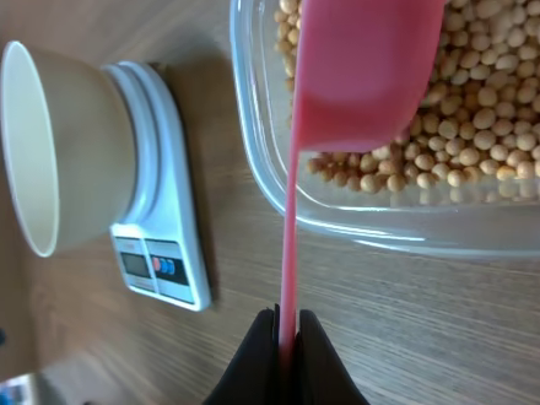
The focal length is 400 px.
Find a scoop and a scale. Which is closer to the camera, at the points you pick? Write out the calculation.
Scoop: pixel (372, 1), depth ≈ 10.1 cm
Scale: pixel (154, 233), depth ≈ 34.8 cm
Comparison: 10.1 < 34.8
Closer to the camera: scoop
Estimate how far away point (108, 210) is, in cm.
30.2
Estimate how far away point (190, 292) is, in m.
0.324
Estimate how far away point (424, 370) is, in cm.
19.5
